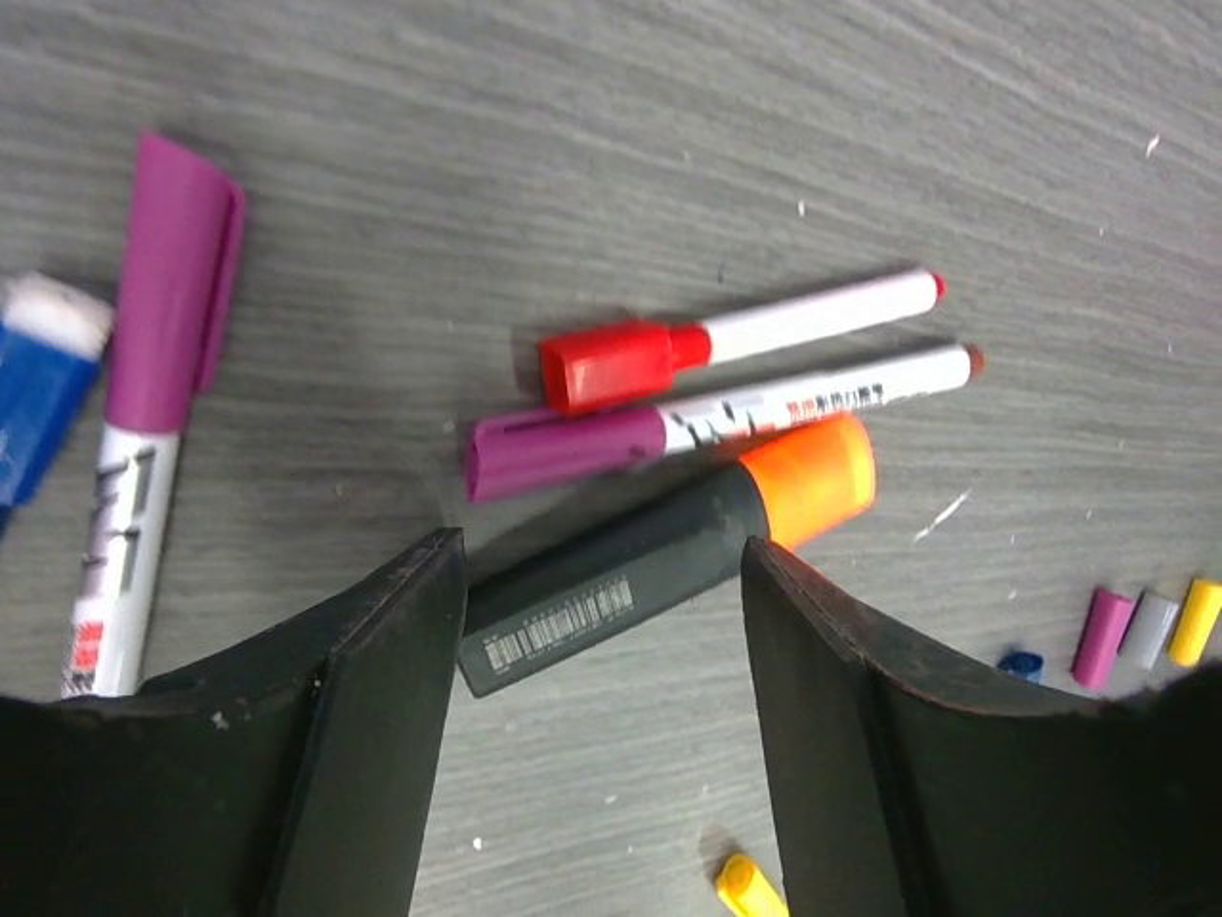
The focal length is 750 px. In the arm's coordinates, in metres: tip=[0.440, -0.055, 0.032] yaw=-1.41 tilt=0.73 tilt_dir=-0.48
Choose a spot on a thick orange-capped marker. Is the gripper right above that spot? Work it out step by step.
Thick orange-capped marker: pixel (659, 564)
Going straight down, the gripper lands at: (585, 534)
Offset right in the picture ~ 0.013 m
Offset up in the picture ~ -0.006 m
Picture right, in the arm's axes = (cos(yaw), sin(yaw)) = (cos(-1.41), sin(-1.41)) = (0.160, -0.987)
Picture up, in the arm's axes = (-sin(yaw), cos(yaw)) = (0.987, 0.160)
Move = offset right * picture right + offset up * picture up = 0.013 * (0.160, -0.987) + (-0.006) * (0.987, 0.160) = (-0.004, -0.014) m
Target = tip + move = (0.440, -0.055) + (-0.004, -0.014) = (0.436, -0.069) m
Length of the move = sqrt((-0.004)**2 + (-0.014)**2) = 0.015 m
Lined up (within 0.02 m)? 0.015 < 0.02, so yes
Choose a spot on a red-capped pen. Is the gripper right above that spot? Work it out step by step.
Red-capped pen: pixel (734, 339)
Going straight down, the gripper lands at: (585, 534)
Offset right in the picture ~ 0.034 m
Offset up in the picture ~ 0.039 m
Picture right, in the arm's axes = (cos(yaw), sin(yaw)) = (cos(-1.41), sin(-1.41)) = (0.160, -0.987)
Picture up, in the arm's axes = (-sin(yaw), cos(yaw)) = (0.987, 0.160)
Move = offset right * picture right + offset up * picture up = 0.034 * (0.160, -0.987) + 0.039 * (0.987, 0.160) = (0.044, -0.027) m
Target = tip + move = (0.440, -0.055) + (0.044, -0.027) = (0.484, -0.082) m
Length of the move = sqrt(0.044**2 + (-0.027)**2) = 0.052 m
Lined up (within 0.02 m)? 0.052 >= 0.02, so no
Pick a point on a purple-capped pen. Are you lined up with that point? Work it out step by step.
Purple-capped pen: pixel (716, 421)
Going straight down, the gripper lands at: (585, 534)
Offset right in the picture ~ 0.033 m
Offset up in the picture ~ 0.020 m
Picture right, in the arm's axes = (cos(yaw), sin(yaw)) = (cos(-1.41), sin(-1.41)) = (0.160, -0.987)
Picture up, in the arm's axes = (-sin(yaw), cos(yaw)) = (0.987, 0.160)
Move = offset right * picture right + offset up * picture up = 0.033 * (0.160, -0.987) + 0.020 * (0.987, 0.160) = (0.025, -0.029) m
Target = tip + move = (0.440, -0.055) + (0.025, -0.029) = (0.465, -0.084) m
Length of the move = sqrt(0.025**2 + (-0.029)**2) = 0.038 m
Lined up (within 0.02 m)? 0.038 >= 0.02, so no
